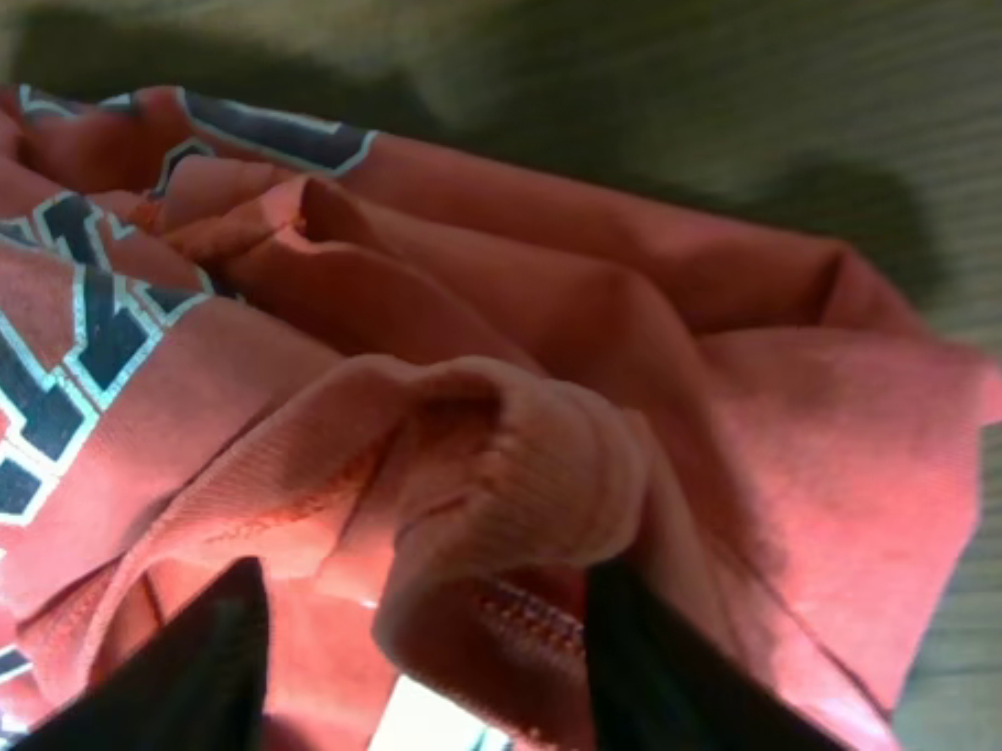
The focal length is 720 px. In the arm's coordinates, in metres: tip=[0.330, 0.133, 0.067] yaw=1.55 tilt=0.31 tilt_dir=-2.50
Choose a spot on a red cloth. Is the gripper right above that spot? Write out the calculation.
Red cloth: pixel (212, 331)
Going straight down, the gripper lands at: (489, 439)
Gap right in the image ~ -0.034 m
Gap up in the image ~ 0.035 m
Image right, in the arm's axes = (cos(yaw), sin(yaw)) = (cos(1.55), sin(1.55)) = (0.021, 1.000)
Image up, in the arm's axes = (-sin(yaw), cos(yaw)) = (-1.000, 0.021)
Move = gap right * image right + gap up * image up = -0.034 * (0.021, 1.000) + 0.035 * (-1.000, 0.021) = (-0.036, -0.033) m
New position = tip + move = (0.330, 0.133) + (-0.036, -0.033) = (0.294, 0.100) m
Distance to move = sqrt((-0.036)**2 + (-0.033)**2) = 0.049 m
Lined up (within 0.02 m)? 0.049 >= 0.02, so no
